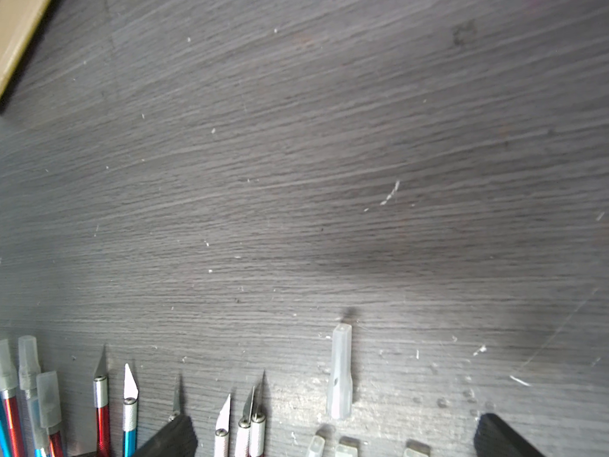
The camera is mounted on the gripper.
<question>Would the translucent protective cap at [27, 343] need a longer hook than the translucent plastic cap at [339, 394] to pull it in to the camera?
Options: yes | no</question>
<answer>yes</answer>
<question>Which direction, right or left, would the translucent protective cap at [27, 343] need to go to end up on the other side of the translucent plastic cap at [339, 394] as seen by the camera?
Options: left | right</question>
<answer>right</answer>
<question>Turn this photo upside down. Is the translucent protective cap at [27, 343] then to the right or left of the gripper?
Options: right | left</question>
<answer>right</answer>
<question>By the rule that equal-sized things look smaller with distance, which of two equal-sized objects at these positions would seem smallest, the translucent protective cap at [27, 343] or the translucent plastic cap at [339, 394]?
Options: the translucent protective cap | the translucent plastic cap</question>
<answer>the translucent protective cap</answer>
